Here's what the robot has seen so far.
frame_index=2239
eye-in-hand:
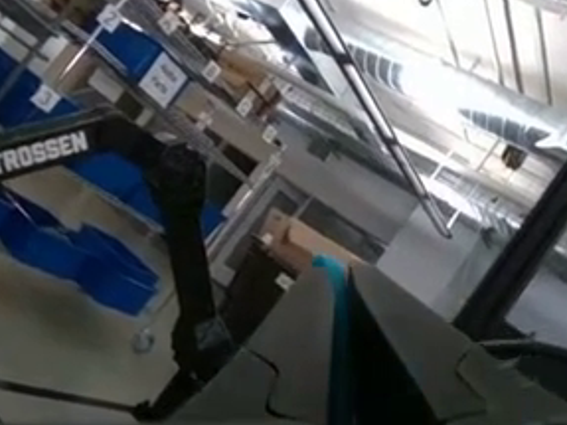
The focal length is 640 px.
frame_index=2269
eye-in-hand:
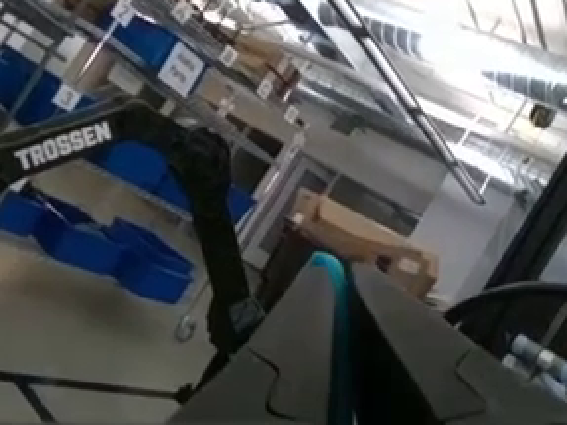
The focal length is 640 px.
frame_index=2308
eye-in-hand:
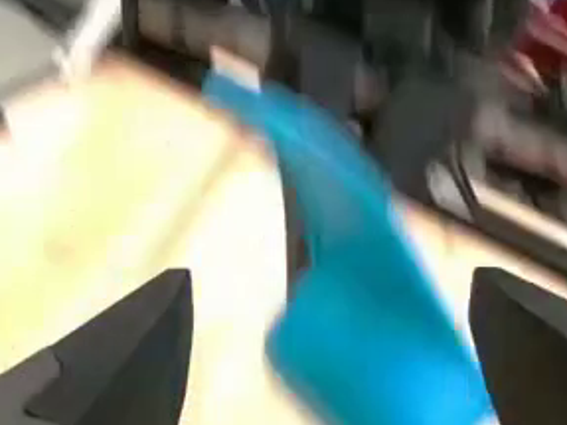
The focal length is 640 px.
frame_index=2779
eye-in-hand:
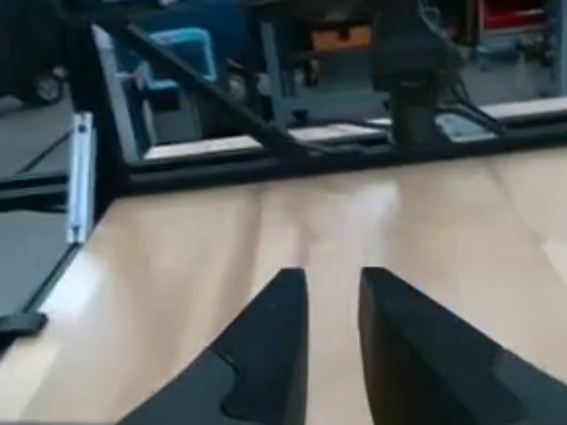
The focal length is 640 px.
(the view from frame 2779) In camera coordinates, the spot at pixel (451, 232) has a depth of 0.55 metres.
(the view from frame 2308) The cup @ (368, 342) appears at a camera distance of 0.13 metres.
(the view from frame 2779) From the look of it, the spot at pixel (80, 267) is 0.59 metres from the camera.
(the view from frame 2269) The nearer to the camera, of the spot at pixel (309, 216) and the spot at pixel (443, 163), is the spot at pixel (309, 216).
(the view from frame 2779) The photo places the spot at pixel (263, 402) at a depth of 0.06 metres.
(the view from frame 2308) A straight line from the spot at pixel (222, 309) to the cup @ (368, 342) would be 0.29 metres long.
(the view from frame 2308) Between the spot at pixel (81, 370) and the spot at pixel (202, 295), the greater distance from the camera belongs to the spot at pixel (202, 295).
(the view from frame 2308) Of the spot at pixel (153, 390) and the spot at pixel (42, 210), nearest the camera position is the spot at pixel (153, 390).
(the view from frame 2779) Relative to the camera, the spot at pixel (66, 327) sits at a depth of 0.50 metres.
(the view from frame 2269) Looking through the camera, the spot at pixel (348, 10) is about 4.05 metres away.
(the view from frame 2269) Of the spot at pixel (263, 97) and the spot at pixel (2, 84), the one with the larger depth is the spot at pixel (263, 97).
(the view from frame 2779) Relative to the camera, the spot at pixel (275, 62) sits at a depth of 2.73 metres.
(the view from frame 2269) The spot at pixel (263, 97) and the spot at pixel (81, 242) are 1.11 metres apart.
